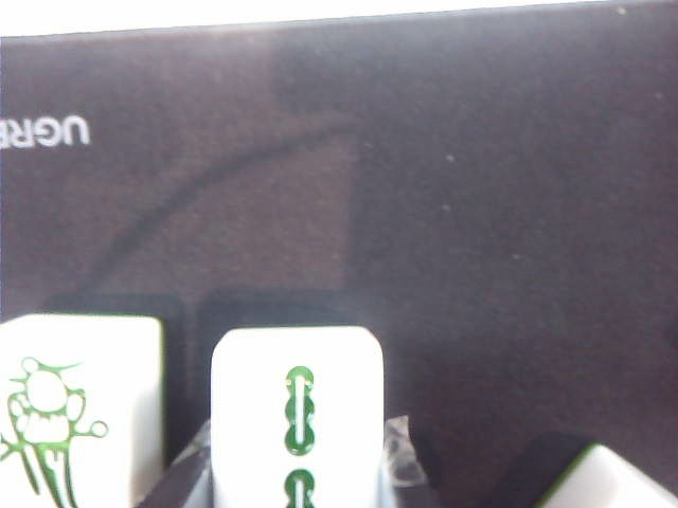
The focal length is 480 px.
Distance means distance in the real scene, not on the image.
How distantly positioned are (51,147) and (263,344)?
70 millimetres

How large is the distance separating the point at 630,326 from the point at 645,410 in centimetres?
2.2

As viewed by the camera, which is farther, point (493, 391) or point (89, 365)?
point (493, 391)

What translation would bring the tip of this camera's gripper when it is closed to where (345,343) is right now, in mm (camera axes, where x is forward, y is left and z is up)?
(0, -9, 20)

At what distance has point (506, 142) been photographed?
11.0 cm

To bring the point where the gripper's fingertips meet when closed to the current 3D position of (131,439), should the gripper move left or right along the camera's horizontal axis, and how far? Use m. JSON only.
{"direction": "left", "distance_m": 0.035}

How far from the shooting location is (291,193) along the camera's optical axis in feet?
0.371

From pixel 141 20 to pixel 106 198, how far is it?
42mm

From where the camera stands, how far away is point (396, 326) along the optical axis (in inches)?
4.58

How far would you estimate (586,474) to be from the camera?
11.5 cm

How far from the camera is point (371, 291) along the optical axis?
11.6 centimetres

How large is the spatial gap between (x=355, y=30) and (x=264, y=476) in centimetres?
9.6

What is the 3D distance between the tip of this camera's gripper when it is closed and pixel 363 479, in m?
0.014

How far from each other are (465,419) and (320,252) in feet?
0.179

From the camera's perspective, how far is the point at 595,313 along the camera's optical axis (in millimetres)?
115

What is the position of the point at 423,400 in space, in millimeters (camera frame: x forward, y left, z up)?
(119, -19, -36)

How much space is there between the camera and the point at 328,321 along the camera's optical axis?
0.117m

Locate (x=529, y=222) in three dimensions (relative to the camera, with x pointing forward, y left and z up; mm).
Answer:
(113, -42, 8)

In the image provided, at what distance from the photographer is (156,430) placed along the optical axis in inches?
4.33

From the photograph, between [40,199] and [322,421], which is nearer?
[322,421]

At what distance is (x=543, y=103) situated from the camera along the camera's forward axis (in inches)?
4.30

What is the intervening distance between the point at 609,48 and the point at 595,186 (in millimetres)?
31

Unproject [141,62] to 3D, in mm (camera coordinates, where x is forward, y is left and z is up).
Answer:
(110, 47, 44)
